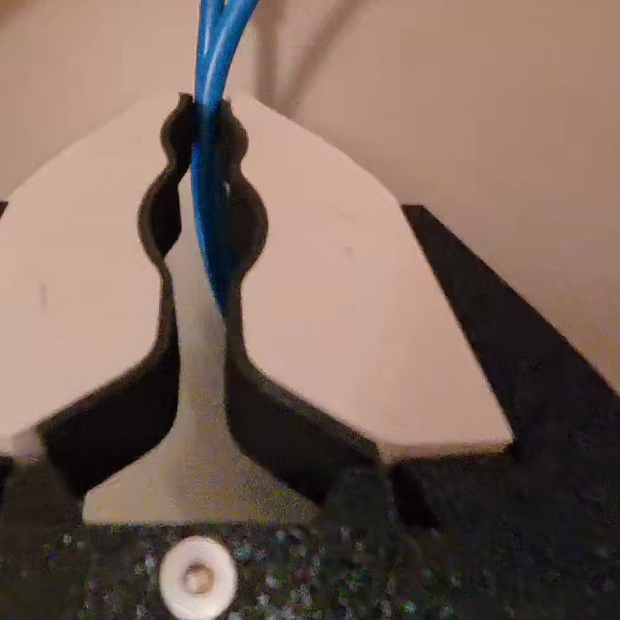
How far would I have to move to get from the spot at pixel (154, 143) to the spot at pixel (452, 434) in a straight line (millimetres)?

~64mm.

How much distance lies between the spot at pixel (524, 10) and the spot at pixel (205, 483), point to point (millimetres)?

~153mm.

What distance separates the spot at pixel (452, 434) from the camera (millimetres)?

~72mm.

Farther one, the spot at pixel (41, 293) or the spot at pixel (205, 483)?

The spot at pixel (205, 483).

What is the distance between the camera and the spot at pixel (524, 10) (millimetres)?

~159mm.

